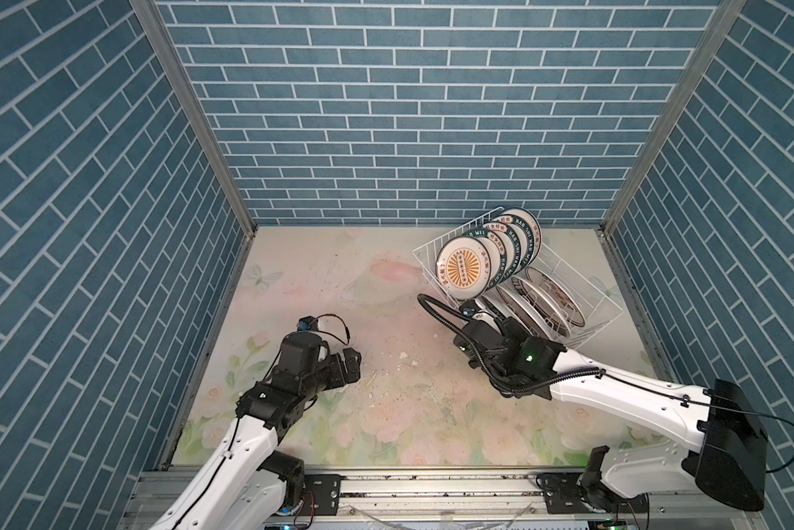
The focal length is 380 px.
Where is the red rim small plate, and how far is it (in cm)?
(537, 240), 102.9 cm
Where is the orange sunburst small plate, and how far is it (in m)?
(464, 266), 1.035 m
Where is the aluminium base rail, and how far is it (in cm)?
(317, 492), 74.7 cm
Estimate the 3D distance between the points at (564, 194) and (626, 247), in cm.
25.9
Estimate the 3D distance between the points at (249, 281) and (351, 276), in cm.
29.5
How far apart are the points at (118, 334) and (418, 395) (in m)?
0.618
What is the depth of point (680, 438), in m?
0.447
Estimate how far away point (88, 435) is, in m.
0.650
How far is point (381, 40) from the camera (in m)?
0.833
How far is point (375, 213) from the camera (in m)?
1.236
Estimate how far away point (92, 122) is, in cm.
65.8
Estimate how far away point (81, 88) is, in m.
0.634
